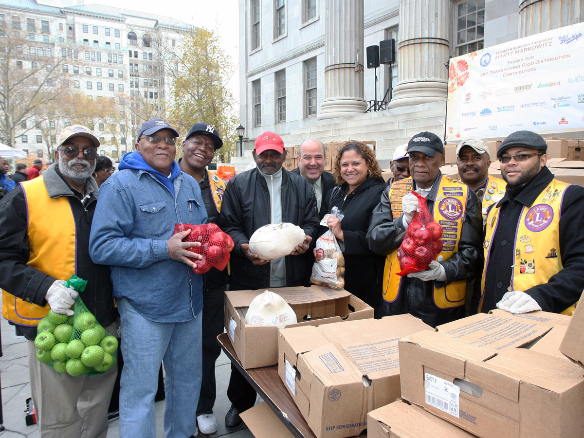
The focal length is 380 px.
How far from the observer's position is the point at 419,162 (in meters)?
2.63

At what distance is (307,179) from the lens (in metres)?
4.01

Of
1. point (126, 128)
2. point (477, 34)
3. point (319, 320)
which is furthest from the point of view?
point (126, 128)

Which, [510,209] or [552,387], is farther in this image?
[510,209]

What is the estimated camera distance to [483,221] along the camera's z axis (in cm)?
264

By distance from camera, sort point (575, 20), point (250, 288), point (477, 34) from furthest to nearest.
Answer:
point (477, 34) > point (575, 20) > point (250, 288)

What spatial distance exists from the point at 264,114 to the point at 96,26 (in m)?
74.5

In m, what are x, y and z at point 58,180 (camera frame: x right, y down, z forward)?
(-1.34, -0.22, 2.22)

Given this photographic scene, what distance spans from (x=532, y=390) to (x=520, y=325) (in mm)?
587

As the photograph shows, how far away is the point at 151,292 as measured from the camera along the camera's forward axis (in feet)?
7.52

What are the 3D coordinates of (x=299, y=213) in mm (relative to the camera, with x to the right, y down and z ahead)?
(62, -41, 3044)

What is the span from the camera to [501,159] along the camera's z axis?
230 cm

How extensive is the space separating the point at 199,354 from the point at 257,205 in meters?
1.14

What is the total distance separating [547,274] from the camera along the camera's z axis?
2038 mm

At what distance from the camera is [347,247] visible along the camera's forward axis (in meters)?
2.90

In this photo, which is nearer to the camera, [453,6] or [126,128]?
[453,6]

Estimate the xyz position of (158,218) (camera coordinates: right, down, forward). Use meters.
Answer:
(-0.81, 0.00, 2.35)

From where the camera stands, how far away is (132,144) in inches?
1919

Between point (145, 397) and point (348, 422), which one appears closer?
point (348, 422)

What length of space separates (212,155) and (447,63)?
27.7 ft

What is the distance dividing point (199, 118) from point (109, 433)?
20.2m

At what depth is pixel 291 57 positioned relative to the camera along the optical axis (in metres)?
18.2

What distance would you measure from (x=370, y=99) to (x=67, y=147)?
45.2 ft
